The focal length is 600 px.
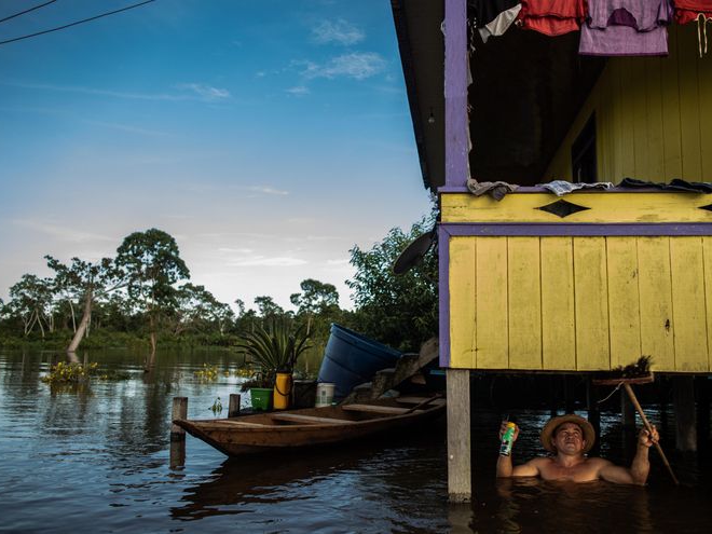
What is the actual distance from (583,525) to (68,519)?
164 inches

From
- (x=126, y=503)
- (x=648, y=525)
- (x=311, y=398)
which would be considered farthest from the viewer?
(x=311, y=398)

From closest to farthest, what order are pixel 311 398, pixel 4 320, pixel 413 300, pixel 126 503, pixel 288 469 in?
pixel 126 503 < pixel 288 469 < pixel 311 398 < pixel 413 300 < pixel 4 320

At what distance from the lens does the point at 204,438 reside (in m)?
6.59

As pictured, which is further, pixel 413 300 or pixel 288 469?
pixel 413 300

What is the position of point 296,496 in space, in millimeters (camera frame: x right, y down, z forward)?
(-565, 2195, 5746)

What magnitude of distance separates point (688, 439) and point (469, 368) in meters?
4.80

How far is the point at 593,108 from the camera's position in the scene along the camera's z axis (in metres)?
8.83

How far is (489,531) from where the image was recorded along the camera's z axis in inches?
175

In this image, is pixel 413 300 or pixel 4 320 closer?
pixel 413 300

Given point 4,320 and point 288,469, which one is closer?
point 288,469

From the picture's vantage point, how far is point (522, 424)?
36.5 ft

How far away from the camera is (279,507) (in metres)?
5.36

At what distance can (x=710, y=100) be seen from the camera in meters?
6.21

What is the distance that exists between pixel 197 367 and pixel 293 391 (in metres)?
18.7

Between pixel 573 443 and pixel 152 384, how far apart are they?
14946 mm

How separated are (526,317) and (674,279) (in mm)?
1235

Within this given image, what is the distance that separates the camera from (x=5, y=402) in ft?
42.6

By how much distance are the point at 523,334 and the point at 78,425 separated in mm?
8328

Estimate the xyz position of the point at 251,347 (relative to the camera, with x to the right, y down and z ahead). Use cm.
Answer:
(-179, 140, 1048)

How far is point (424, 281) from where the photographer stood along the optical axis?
53.4 feet

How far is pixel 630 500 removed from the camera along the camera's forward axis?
5284mm

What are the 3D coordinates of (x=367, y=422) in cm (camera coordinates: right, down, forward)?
(16, 205, 786)
